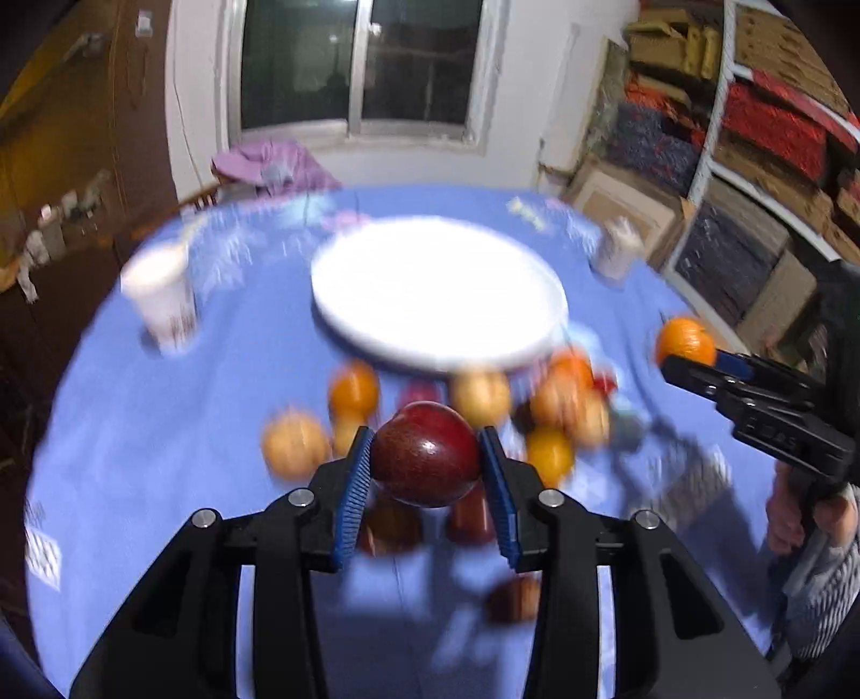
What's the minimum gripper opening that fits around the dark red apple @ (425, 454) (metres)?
I'd put it at 0.039m.

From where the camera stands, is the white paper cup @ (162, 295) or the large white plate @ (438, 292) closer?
the white paper cup

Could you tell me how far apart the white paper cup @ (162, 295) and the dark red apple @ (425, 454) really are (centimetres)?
About 26.0cm.

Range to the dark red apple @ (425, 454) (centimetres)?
Approximately 10.5cm.

